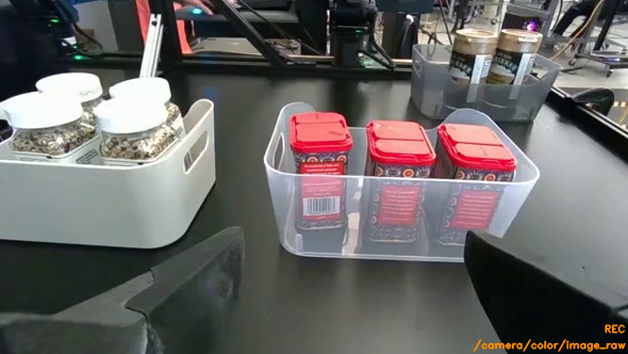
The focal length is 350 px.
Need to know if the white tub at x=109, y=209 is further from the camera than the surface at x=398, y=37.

No.

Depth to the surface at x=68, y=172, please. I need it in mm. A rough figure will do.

226 mm.

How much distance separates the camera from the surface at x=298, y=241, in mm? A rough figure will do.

258 mm.

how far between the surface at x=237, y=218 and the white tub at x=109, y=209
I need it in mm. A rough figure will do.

98 mm.

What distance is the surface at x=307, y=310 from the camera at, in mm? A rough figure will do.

226 mm.

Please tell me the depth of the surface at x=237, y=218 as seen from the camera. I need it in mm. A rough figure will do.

304 mm.

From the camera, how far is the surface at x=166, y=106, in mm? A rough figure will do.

279 mm.

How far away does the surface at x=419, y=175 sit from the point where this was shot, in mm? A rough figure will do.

242 mm.

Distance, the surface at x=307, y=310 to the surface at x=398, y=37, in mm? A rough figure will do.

1324 mm.

